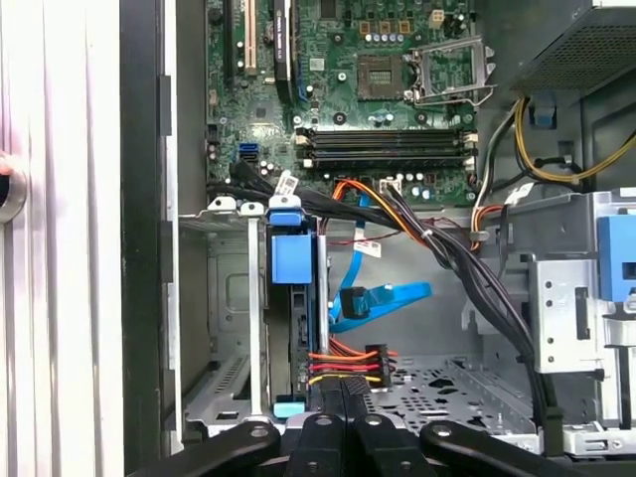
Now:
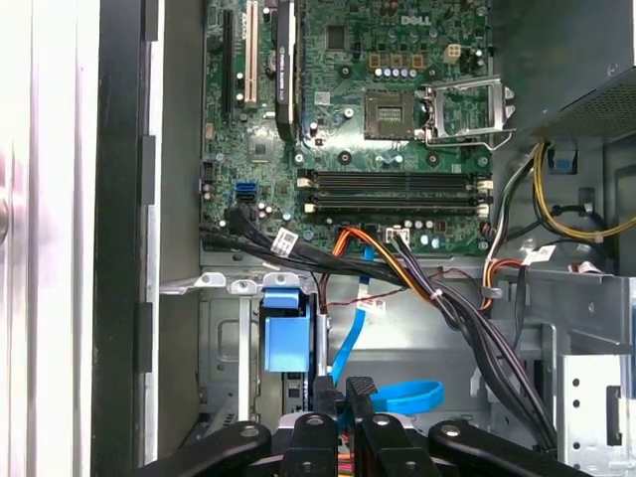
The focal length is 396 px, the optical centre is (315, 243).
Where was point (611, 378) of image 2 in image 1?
[579, 281]
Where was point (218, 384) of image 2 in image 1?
[227, 334]
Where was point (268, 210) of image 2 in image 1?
[270, 167]
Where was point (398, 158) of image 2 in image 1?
[389, 117]
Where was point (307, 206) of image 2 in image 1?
[306, 161]
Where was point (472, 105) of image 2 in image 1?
[456, 67]
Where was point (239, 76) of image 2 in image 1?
[240, 44]
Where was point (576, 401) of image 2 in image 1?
[549, 301]
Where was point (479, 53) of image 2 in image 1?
[461, 17]
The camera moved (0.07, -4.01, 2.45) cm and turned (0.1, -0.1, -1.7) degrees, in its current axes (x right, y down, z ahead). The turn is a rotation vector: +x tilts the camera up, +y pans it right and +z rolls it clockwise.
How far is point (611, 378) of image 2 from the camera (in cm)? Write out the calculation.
Match in image 1: (579, 281)
Lens distortion: small
With the camera's turn undone = (579, 281) rotated by (-0.1, 0.1, 1.7) degrees = (579, 290)
Disparity in y = 290 - 378 = -88 px
Pixels from centre = 290 - 243 = 47 px
Depth = (focal length * move down - pixels from centre * move ahead) / disparity = (396 * (-4.01) - 47 * 2.45) / (-88) = (-1587.96 - 115.15) / (-88) = -1703.11 / (-88) = 19.4 cm
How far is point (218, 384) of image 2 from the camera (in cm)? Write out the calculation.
Match in image 1: (227, 334)
Lens distortion: small
With the camera's turn undone = (227, 334) rotated by (-0.1, 0.1, 1.7) degrees = (225, 332)
Disparity in y = 332 - 384 = -52 px
Pixels from centre = 332 - 243 = 89 px
Depth = (focal length * move down - pixels from centre * move ahead) / disparity = (396 * (-4.01) - 89 * 2.45) / (-52) = (-1587.96 - 218.05) / (-52) = -1806.01 / (-52) = 34.7 cm
